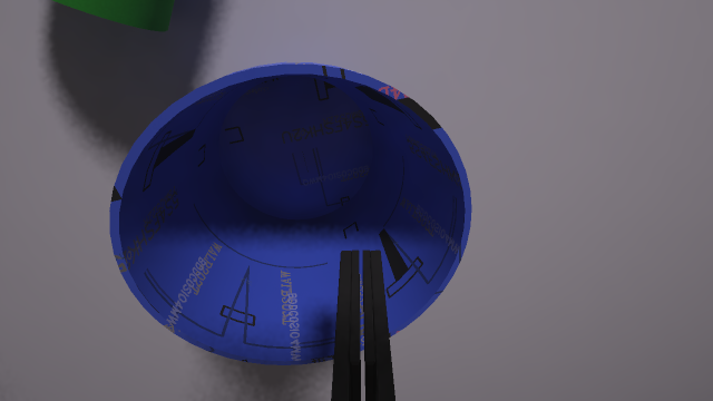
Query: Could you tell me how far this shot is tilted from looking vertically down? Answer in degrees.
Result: 30
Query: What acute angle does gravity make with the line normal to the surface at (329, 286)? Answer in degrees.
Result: 81
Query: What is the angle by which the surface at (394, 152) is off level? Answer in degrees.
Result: 79
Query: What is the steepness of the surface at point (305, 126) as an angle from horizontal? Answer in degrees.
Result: 0
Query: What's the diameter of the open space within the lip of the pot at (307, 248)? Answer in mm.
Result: 123
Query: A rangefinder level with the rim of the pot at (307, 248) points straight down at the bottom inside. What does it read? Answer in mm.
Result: 97
